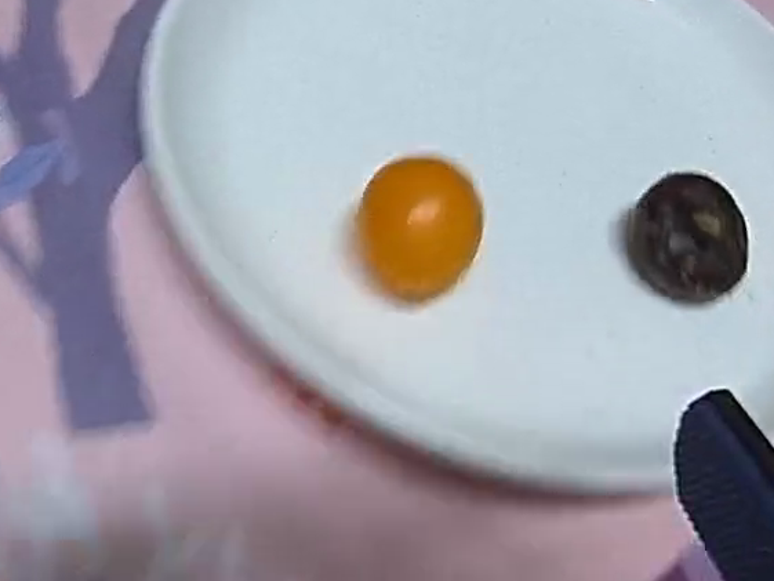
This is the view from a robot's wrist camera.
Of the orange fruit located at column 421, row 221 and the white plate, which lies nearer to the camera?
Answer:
The orange fruit.
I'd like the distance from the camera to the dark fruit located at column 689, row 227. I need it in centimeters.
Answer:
Around 24.7 cm.
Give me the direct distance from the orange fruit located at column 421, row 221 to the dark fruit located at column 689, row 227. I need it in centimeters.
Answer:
Around 9.1 cm.
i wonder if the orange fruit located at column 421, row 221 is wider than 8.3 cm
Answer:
No.
